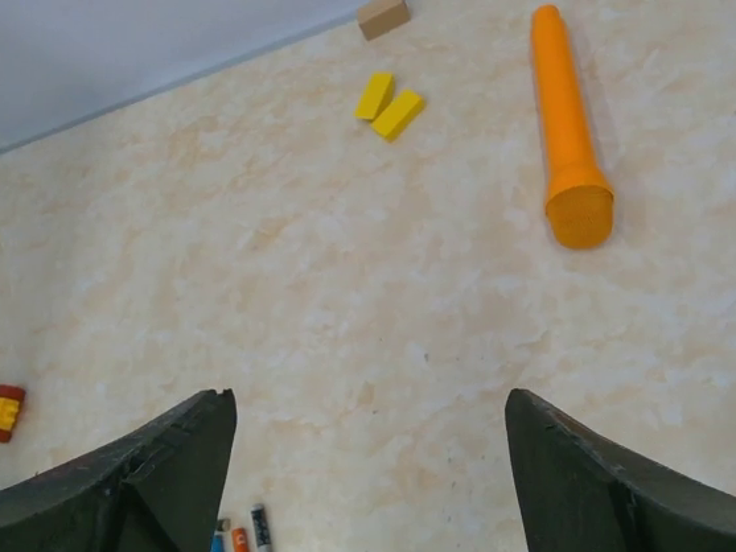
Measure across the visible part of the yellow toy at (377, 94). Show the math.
True size: about 5.2 cm
Opposite edges: (365, 119), (388, 73)
Apparent size = sqrt((388 - 365)^2 + (119 - 73)^2) = 51 px
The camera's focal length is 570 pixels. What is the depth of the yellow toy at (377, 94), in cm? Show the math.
Distance from the camera = focal length * true size / apparent size = 570 * 5.2 / 51 = 58.1 cm
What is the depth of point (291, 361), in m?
0.507
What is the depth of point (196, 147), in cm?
66.5
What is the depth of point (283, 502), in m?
0.464
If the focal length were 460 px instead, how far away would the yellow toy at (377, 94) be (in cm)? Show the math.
Distance from the camera = focal length * true size / apparent size = 460 * 5.2 / 51 = 46.9 cm
